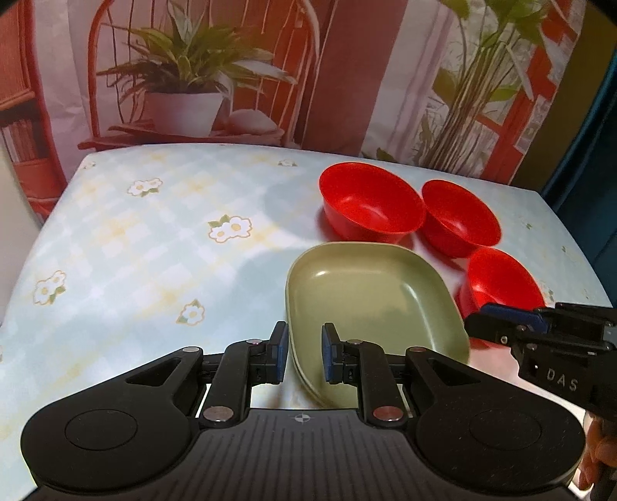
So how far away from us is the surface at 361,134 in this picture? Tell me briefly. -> About 48.4 cm.
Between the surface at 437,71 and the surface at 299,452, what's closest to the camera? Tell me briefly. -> The surface at 299,452.
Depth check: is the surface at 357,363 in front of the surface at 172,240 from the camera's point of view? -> Yes.
